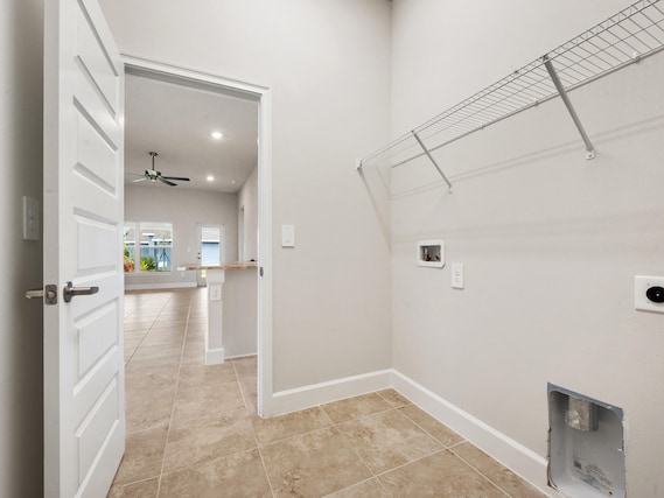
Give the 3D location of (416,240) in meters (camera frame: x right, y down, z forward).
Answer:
(0.57, -0.05, 1.92)

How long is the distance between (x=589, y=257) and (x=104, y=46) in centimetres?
211

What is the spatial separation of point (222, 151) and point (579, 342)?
558 cm

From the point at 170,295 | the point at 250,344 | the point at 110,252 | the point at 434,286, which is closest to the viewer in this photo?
the point at 110,252

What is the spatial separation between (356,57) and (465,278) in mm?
1714

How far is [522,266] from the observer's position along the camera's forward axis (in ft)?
4.23

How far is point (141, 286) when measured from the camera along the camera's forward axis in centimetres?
839

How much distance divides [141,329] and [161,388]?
2.20m

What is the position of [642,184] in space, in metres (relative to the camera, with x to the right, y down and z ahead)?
(1.02, -0.21, 0.92)

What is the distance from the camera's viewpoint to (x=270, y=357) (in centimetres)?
181

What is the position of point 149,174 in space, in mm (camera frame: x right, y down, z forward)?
(-3243, -1334, 5216)

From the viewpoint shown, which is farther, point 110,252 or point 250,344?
point 250,344

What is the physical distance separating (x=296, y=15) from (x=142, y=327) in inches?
168

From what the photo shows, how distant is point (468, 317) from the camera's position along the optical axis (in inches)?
60.9

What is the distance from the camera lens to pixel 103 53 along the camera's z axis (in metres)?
1.22

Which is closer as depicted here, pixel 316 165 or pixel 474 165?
pixel 474 165

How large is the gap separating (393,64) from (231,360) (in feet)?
9.80

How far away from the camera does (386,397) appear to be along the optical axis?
2.03 metres

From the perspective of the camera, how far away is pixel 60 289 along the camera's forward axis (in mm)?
856

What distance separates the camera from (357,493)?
1222 mm

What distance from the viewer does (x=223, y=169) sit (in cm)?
647

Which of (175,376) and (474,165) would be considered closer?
(474,165)

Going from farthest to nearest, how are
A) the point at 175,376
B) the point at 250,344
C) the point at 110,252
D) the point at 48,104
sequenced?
1. the point at 250,344
2. the point at 175,376
3. the point at 110,252
4. the point at 48,104
